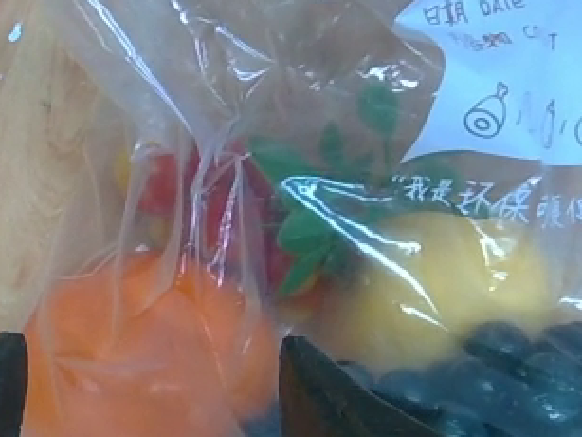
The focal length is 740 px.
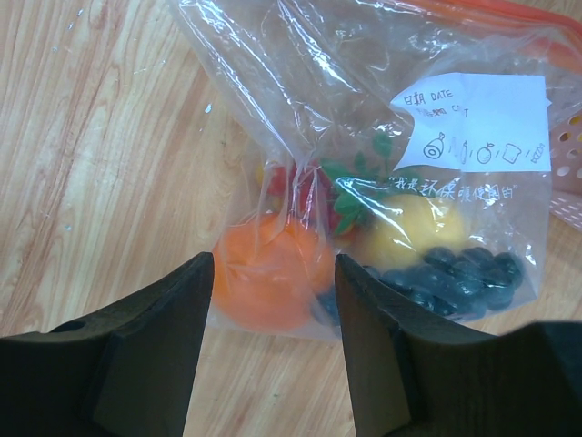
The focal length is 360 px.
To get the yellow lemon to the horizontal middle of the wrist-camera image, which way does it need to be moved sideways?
left
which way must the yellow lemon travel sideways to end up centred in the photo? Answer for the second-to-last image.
left
